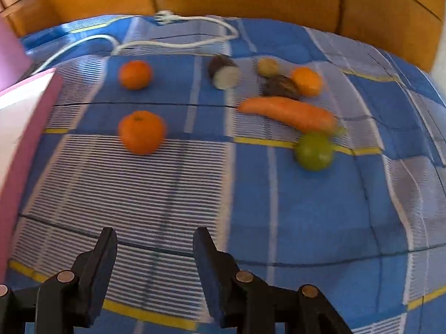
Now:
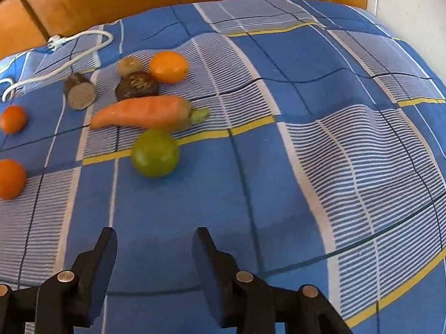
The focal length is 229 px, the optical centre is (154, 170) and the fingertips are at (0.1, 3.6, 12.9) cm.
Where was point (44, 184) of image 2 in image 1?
[187, 149]
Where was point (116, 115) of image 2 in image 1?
[274, 108]
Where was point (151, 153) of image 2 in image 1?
[317, 151]
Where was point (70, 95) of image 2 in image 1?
[218, 73]
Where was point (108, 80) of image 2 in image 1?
[246, 72]
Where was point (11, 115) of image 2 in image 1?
[138, 71]
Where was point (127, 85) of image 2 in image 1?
[275, 84]
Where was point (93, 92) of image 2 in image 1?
[236, 77]
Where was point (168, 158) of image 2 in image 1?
[325, 159]
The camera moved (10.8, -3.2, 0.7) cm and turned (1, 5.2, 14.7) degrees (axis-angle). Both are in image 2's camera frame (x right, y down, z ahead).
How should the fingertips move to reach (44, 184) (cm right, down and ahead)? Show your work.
Same point in image 1: (187, 149)
Lens distortion: too large to triangulate
Estimated depth ~ 19.1 cm
Right of the camera ~ -10.1 cm
Down from the camera ~ 1.2 cm
Offset = (right, down, depth) - fingertips = (-10.1, 1.2, 19.1) - (0.1, 3.6, 12.9) = (-10.2, -2.4, 6.2) cm
Would the fingertips close on that exact spot? no
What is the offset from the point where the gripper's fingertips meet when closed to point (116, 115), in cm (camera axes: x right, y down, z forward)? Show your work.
Same point in image 1: (274, 108)
Lens distortion: too large to triangulate
Estimated depth ~ 18.8 cm
Right of the camera ~ -3.3 cm
Down from the camera ~ -4.7 cm
Offset = (right, down, depth) - fingertips = (-3.3, -4.7, 18.8) - (0.1, 3.6, 12.9) = (-3.4, -8.3, 5.9) cm
Would the fingertips close on that exact spot? no
